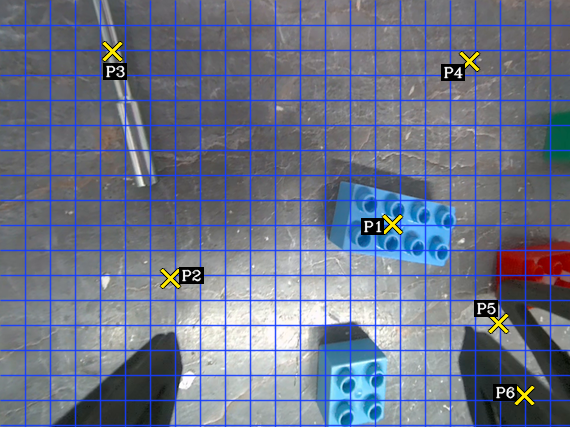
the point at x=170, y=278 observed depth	15.3 centimeters
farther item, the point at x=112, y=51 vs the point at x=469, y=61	the point at x=469, y=61
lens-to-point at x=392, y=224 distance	15.6 centimeters
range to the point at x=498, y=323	20.7 centimeters
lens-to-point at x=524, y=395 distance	6.7 centimeters
